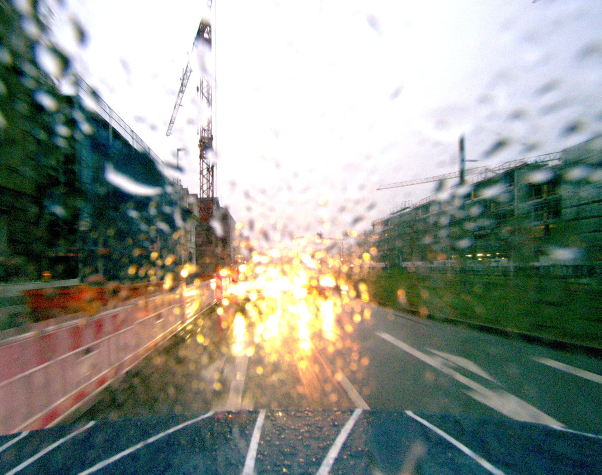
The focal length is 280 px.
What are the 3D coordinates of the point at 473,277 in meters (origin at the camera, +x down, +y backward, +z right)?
(5.58, -41.03, 22.46)

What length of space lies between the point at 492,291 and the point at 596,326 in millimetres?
12801

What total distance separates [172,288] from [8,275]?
31.6 feet

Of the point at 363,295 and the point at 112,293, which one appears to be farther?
the point at 363,295

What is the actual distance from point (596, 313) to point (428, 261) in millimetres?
73595

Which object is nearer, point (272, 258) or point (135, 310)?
point (135, 310)

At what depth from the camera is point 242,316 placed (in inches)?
417

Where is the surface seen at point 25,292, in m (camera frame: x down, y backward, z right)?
(1.67, -7.55, -8.53)

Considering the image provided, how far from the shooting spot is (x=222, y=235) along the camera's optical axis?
2347 cm

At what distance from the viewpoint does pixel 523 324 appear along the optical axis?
25.9 feet

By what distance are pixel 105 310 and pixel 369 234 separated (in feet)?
95.0

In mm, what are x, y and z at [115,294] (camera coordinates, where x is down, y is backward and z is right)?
(1226, -5533, -4029)

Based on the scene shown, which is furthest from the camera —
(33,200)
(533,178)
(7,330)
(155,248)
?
(533,178)

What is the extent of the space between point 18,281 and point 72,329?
568 cm

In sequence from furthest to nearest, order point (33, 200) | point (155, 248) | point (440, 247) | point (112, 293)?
1. point (440, 247)
2. point (155, 248)
3. point (33, 200)
4. point (112, 293)

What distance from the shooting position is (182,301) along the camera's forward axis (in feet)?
20.5

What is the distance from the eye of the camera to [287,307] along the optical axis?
11287 millimetres

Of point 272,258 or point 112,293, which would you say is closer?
point 112,293

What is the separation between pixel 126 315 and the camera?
17.0ft

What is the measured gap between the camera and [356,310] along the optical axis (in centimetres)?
1035

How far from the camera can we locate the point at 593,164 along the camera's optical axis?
46.0 metres

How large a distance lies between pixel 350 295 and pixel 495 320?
271 inches

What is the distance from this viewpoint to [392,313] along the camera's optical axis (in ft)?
31.7
